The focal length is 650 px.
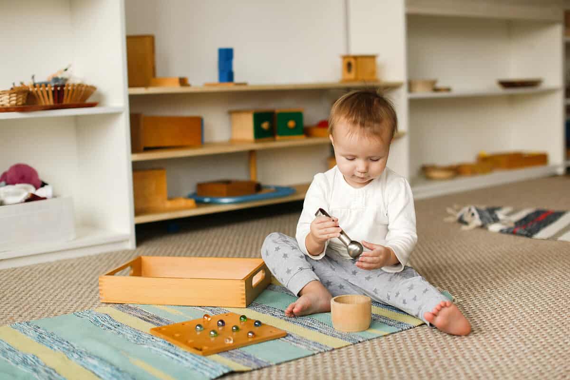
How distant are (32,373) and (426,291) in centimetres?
71

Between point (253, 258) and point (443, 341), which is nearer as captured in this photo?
point (443, 341)

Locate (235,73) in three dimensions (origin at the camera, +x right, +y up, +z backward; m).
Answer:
(-0.20, 0.47, -2.62)

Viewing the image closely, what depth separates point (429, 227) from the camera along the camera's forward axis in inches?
88.4

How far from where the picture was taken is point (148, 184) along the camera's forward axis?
2.21 m

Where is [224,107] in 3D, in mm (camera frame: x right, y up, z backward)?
(-240, 328, -2605)

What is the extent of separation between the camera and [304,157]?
9.45ft

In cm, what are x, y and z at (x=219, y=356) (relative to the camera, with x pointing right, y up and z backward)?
(-11, -28, -109)

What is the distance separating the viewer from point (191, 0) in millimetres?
2469

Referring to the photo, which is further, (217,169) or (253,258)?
(217,169)

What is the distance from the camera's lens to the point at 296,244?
4.73 feet

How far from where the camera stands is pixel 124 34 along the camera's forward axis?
1964 millimetres

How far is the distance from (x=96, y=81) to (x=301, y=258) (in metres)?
1.10

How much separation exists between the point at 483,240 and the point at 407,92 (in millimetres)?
975

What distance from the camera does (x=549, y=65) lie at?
352cm

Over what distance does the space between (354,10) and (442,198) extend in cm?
93

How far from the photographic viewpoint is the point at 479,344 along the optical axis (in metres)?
1.14

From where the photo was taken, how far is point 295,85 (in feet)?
8.00

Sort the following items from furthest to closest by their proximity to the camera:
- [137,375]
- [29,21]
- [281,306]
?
[29,21] > [281,306] > [137,375]

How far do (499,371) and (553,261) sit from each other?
0.78 metres

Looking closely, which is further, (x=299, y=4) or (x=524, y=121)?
(x=524, y=121)

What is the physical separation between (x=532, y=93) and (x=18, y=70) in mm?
2696

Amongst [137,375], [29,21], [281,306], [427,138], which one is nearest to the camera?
[137,375]
